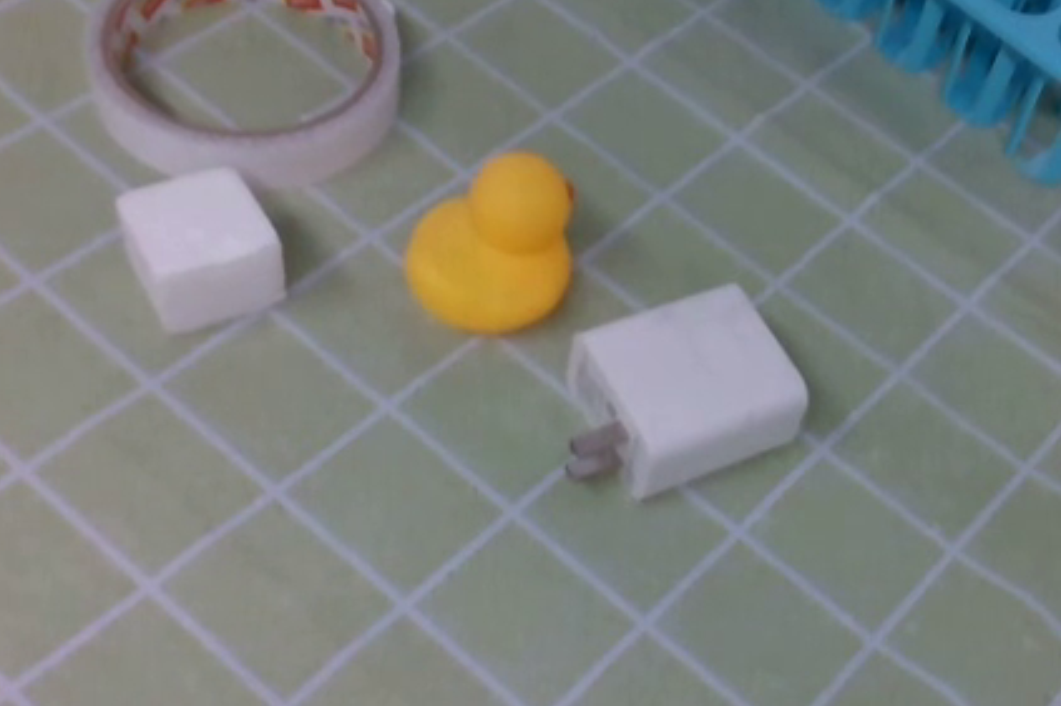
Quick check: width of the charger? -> About 5.8 cm.
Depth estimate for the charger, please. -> About 41.8 cm.
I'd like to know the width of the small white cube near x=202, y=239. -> About 3.7 cm.
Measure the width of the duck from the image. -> About 5.5 cm.
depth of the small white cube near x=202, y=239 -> About 41.8 cm.
